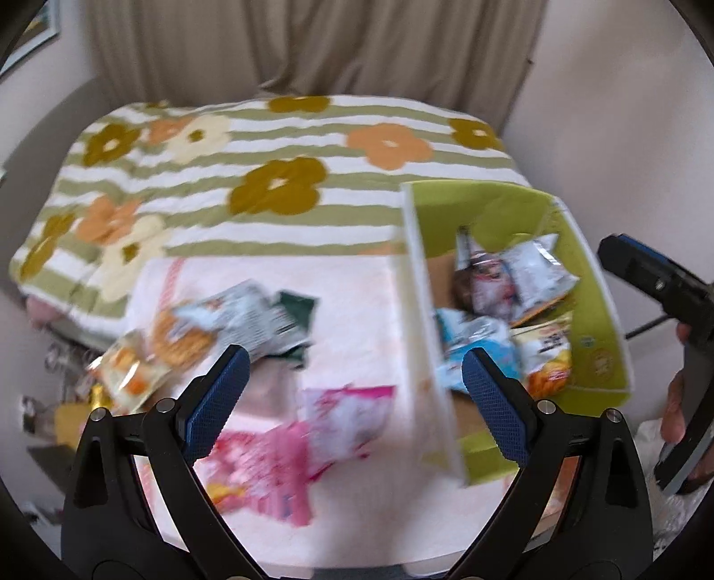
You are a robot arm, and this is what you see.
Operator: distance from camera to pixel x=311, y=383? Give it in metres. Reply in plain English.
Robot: Depth: 0.297 meters.
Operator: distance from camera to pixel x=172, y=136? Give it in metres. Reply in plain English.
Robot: Depth: 0.834 meters.
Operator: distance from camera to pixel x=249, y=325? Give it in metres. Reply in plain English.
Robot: Depth: 0.253 meters.
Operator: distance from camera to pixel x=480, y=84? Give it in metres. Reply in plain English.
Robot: Depth: 1.012 meters.
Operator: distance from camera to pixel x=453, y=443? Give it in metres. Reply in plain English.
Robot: Depth: 0.166 meters.
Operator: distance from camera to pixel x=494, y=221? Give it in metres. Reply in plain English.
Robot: Depth: 0.362 meters.
